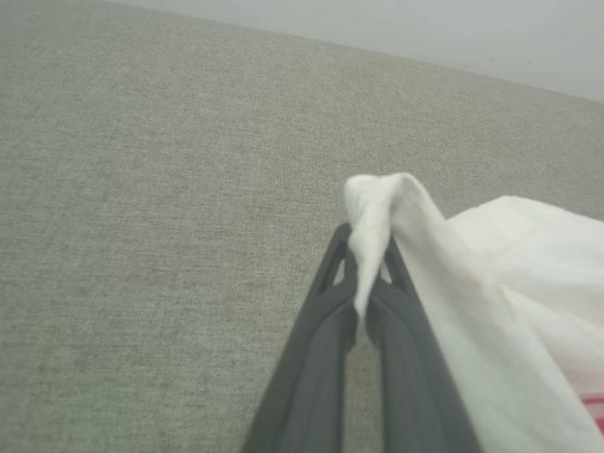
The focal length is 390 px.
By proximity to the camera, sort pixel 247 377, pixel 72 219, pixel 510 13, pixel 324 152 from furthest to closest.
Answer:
pixel 510 13, pixel 324 152, pixel 72 219, pixel 247 377

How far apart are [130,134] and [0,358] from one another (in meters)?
0.13

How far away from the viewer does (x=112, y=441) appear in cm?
14.4

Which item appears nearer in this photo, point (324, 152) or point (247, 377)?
point (247, 377)

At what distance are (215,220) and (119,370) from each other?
78 millimetres

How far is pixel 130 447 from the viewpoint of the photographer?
0.14m

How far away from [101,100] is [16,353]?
0.16 m

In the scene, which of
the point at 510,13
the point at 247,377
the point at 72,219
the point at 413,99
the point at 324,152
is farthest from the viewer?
the point at 510,13

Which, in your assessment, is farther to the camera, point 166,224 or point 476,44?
point 476,44

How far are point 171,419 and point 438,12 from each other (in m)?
0.59

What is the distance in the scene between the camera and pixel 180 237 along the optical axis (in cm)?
19.7

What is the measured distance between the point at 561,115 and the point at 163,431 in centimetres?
41.7

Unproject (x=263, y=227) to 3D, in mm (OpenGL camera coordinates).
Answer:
(-19, 0, -206)

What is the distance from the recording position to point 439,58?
578 mm

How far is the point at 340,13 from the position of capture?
54.1 centimetres

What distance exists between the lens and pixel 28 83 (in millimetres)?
267

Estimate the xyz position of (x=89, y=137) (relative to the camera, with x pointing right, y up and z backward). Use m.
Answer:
(-0.117, 0.051, -0.237)

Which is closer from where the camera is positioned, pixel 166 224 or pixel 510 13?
pixel 166 224

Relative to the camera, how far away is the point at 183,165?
0.23 m

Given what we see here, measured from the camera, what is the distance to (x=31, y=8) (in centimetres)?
36.1

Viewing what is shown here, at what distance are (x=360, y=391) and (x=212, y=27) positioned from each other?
36.6cm

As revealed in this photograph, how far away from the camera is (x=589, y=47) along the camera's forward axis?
55.3 cm

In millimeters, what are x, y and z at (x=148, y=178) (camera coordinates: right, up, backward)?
(-79, 26, -219)
